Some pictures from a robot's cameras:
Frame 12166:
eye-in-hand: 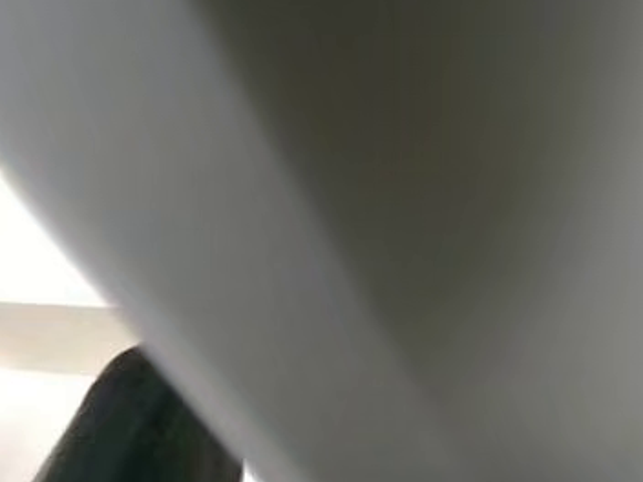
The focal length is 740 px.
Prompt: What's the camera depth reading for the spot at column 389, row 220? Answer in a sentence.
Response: From where the picture was taken, the spot at column 389, row 220 is about 53 millimeters away.

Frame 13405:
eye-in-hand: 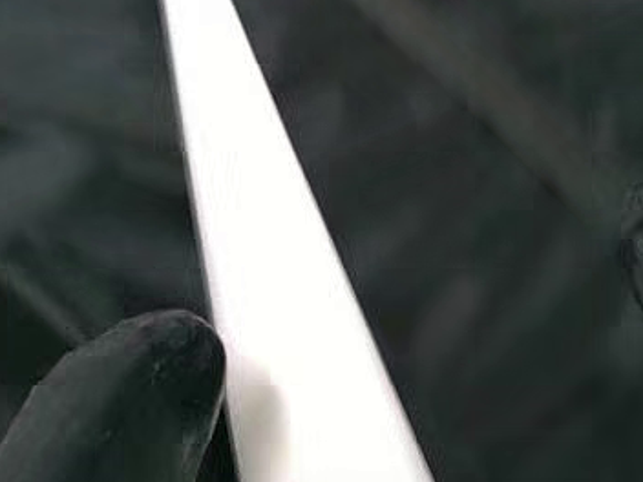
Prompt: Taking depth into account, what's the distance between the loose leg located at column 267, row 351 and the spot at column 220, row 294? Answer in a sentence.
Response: Measured point to point, the loose leg located at column 267, row 351 and the spot at column 220, row 294 are 17 millimeters apart.

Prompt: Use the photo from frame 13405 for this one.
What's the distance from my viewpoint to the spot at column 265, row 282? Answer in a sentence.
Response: Along the camera's viewing axis, the spot at column 265, row 282 is 136 millimeters out.

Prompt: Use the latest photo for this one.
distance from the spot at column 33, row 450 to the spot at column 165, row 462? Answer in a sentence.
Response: In the real scene, the spot at column 33, row 450 and the spot at column 165, row 462 are separated by 17 millimeters, point to point.

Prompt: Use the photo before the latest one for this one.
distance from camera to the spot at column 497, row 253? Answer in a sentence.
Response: The distance between the lens and the spot at column 497, row 253 is 54 millimeters.

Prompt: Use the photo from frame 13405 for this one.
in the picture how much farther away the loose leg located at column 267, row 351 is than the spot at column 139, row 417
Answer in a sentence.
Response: The depth gap between the spot at column 139, row 417 and the farther loose leg located at column 267, row 351 is 50 millimeters.

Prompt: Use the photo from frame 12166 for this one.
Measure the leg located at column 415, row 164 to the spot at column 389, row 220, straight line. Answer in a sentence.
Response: The leg located at column 415, row 164 and the spot at column 389, row 220 are 4 millimeters apart.

